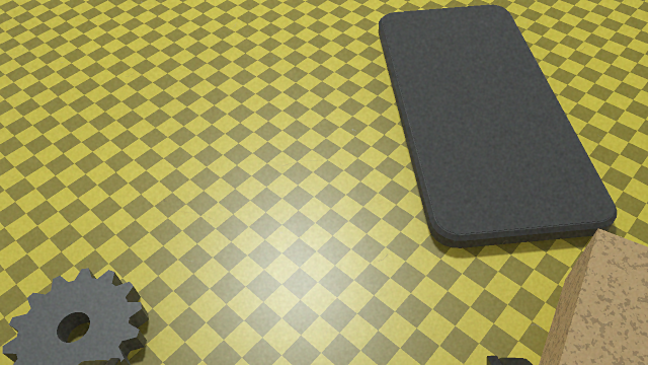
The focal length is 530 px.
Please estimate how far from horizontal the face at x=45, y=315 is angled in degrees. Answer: 0
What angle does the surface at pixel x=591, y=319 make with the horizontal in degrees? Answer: 0
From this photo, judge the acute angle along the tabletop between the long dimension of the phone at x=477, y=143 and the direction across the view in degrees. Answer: 85
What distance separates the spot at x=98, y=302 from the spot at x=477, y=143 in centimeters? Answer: 16
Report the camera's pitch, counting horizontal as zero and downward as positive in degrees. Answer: 51
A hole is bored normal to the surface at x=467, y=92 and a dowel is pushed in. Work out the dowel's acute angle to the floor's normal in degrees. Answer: 0
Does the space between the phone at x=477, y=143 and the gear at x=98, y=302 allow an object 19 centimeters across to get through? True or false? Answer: False.
